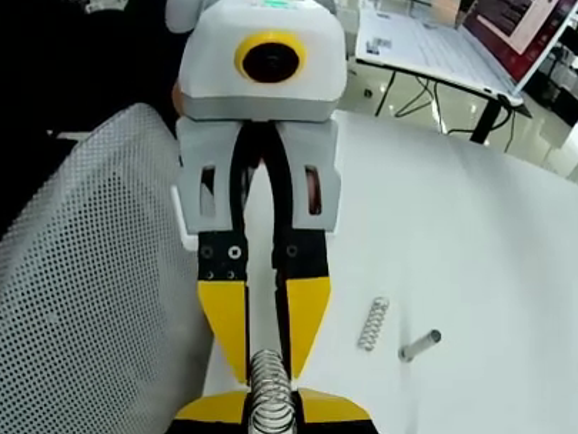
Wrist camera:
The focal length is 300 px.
- estimated 3D distance, the spot at pixel (487, 116) to the spot at pixel (321, 301): 27.0 in
- the spot at pixel (487, 116) depth value: 22.3 in
- 3D distance between the spot at pixel (150, 146) and the spot at pixel (186, 293): 5.3 in
- sensor-to-spot at pixel (423, 241) distance: 13.4 in
- the spot at pixel (186, 293)/the spot at pixel (150, 146) farther from lens: the spot at pixel (186, 293)
- depth to the spot at pixel (321, 301): 5.2 in
